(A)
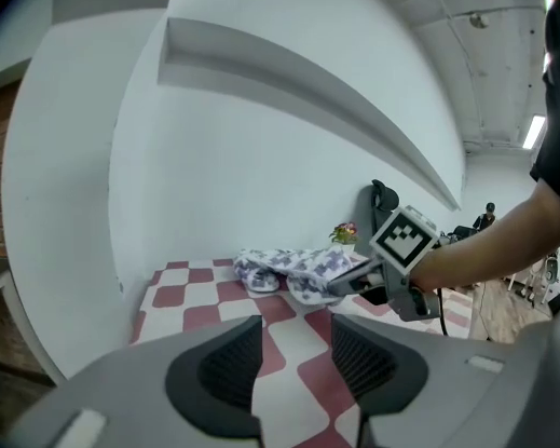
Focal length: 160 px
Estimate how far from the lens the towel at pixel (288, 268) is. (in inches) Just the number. 14.8
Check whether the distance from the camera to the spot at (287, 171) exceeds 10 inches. yes
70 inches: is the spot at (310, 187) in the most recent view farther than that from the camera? no
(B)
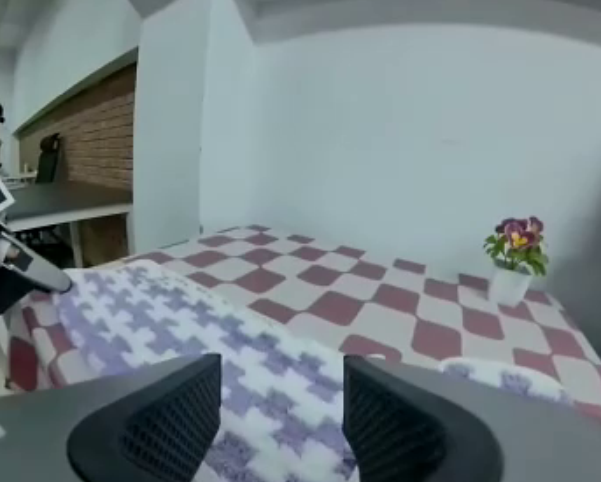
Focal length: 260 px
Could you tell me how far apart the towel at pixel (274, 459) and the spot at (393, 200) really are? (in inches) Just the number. 23.9
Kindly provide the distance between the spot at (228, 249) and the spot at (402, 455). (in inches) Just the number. 20.7
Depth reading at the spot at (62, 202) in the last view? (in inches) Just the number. 38.0
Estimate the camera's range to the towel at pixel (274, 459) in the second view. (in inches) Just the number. 5.6
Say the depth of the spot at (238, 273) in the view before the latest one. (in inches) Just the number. 15.0
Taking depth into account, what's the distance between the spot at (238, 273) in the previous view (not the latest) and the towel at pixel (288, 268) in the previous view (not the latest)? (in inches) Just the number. 4.8
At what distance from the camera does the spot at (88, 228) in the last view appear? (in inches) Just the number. 66.1
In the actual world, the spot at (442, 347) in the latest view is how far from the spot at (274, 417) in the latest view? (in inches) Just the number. 9.2
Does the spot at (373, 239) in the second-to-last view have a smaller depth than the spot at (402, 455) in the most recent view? no
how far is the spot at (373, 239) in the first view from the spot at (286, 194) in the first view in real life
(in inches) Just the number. 20.0
